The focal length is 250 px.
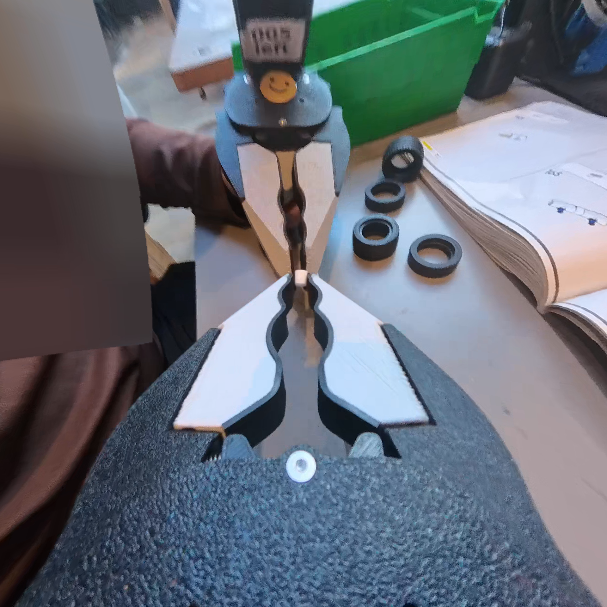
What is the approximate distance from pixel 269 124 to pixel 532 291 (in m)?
0.23

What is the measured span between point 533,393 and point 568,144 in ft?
0.84

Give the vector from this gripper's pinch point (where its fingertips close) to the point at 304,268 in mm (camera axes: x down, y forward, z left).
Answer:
(-8, 5, -1)

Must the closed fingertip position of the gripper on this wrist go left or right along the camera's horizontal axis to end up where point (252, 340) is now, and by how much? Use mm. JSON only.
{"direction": "left", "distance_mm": 17}

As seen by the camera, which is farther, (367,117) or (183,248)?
(183,248)

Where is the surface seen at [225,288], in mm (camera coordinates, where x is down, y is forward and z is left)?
(-16, 268, 82)

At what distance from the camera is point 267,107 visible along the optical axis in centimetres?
17.4

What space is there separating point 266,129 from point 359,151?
23.0 centimetres

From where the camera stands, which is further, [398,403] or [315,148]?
[315,148]

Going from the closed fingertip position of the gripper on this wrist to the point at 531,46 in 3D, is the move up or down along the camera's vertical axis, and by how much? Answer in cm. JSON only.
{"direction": "up", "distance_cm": 33.3}

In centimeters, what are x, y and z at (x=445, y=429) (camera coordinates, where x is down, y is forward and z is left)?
(3.1, 6.3, -3.5)

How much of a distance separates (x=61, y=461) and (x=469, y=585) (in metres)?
0.28

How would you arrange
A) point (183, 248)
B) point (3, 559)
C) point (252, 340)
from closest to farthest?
point (252, 340), point (3, 559), point (183, 248)

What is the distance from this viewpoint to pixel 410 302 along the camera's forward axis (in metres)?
0.22

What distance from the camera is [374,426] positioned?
0.06 metres

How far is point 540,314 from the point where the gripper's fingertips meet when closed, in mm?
187

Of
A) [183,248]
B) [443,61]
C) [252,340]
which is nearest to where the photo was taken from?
[252,340]

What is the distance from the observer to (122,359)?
264 mm

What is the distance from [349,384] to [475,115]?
1.468 feet

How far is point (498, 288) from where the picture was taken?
0.692 feet

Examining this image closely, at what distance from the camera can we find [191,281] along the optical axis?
0.42 m

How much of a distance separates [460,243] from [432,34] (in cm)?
23.2

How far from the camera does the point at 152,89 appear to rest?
3066mm

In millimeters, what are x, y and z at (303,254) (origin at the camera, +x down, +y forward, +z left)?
(-30, 157, 0)

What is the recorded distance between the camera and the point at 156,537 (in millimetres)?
42

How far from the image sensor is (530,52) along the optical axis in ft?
1.14
